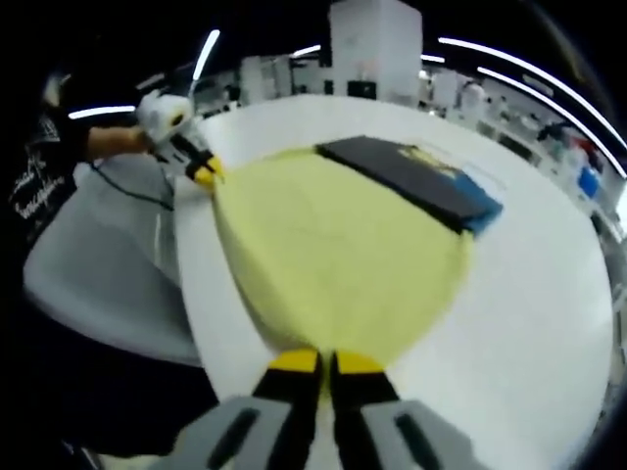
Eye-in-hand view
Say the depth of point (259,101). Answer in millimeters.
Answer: 4326 mm
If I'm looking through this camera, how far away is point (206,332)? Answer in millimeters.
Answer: 141 mm
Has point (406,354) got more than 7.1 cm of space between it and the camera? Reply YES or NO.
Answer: YES
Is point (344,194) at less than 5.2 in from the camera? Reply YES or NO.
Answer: NO
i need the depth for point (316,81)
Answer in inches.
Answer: 156.8 in
